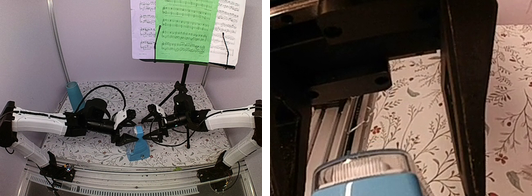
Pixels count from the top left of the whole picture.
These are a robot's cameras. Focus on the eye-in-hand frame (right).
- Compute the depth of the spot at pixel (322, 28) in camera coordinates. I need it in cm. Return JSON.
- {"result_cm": 11.9}
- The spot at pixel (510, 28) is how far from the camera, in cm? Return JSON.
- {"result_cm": 60.5}
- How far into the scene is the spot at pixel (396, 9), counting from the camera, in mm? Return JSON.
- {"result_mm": 116}
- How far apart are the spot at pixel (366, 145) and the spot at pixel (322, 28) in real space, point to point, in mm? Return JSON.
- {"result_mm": 284}
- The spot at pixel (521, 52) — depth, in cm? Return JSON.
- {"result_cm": 52.0}
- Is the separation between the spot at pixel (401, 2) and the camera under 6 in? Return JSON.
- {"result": true}
